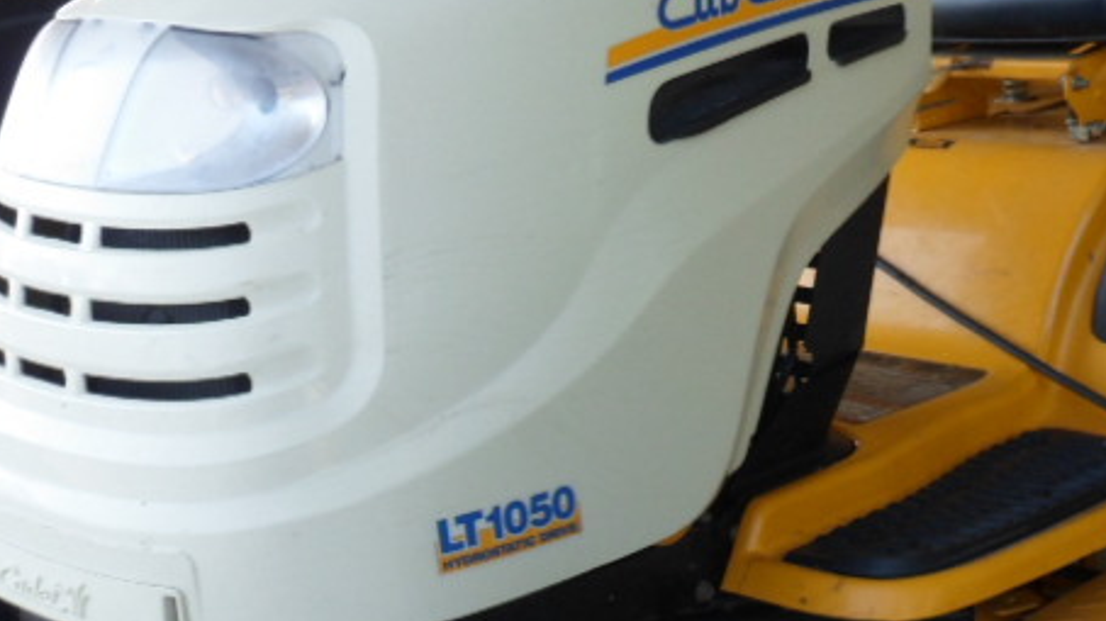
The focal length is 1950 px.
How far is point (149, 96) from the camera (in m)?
1.303
